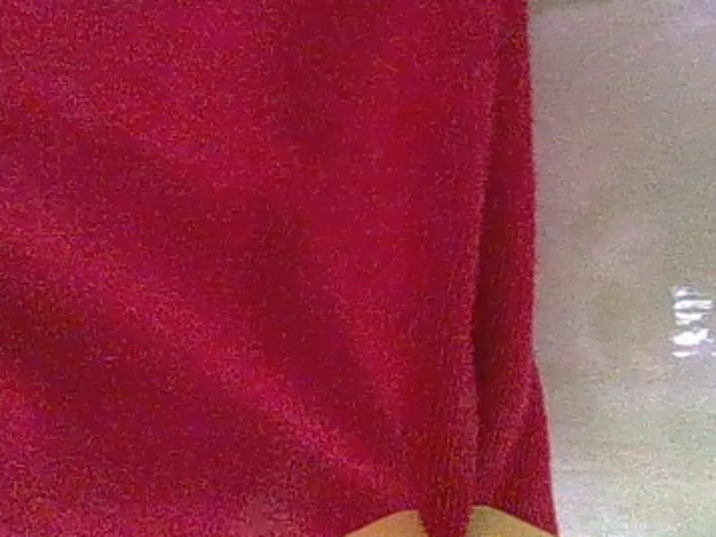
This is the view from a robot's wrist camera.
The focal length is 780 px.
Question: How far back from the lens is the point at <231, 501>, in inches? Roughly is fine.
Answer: Approximately 5 in

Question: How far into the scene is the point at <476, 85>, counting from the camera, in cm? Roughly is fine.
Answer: Approximately 10 cm

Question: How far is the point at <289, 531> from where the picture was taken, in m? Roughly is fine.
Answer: Approximately 0.13 m

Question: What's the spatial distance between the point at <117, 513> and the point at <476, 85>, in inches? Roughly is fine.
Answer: Approximately 4 in

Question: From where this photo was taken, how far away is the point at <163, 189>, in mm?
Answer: Approximately 115 mm

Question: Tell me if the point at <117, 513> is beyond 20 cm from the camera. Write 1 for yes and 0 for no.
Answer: 0

